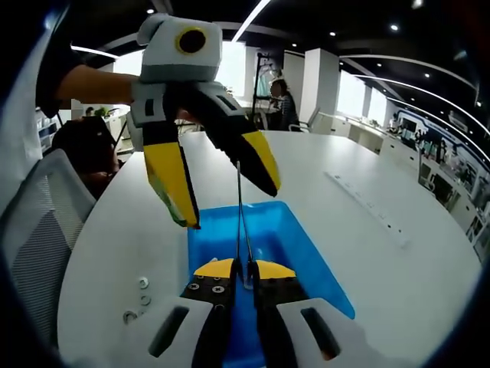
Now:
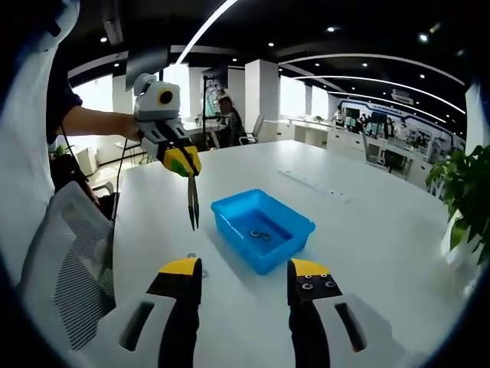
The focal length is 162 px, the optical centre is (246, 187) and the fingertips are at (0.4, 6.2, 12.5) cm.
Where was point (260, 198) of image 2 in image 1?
[283, 217]
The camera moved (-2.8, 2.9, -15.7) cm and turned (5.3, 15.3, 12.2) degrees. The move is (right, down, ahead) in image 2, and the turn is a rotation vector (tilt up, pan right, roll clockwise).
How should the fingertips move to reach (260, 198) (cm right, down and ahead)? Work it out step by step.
In image 1: (283, 217)
Lens distortion: small
Corrected for the turn = (283, 217) rotated by (-5.3, -15.3, -12.2) degrees = (247, 228)
Disparity in y = 228 - 198 = 30 px
Pixels from centre = 228 - 187 = 41 px
Depth = (focal length * move down - pixels from centre * move ahead) / disparity = (162 * 2.9 - 41 * (-15.7)) / 30 = (469.8 - (-643.7)) / 30 = 1113.5 / 30 = 37.1 cm
Right of the camera = (x - centre x) * depth / focal length = (260 - 246) * 37.1 / 162 = 3.2 cm
Down from the camera = (y - centre y) * depth / focal length = (198 - 187) * 37.1 / 162 = 2.5 cm
Offset = (right, down, depth) - fingertips = (3.2, 2.5, 37.1) - (0.4, 6.2, 12.5) = (2.8, -3.7, 24.6) cm
Would the fingertips close on that exact spot? no
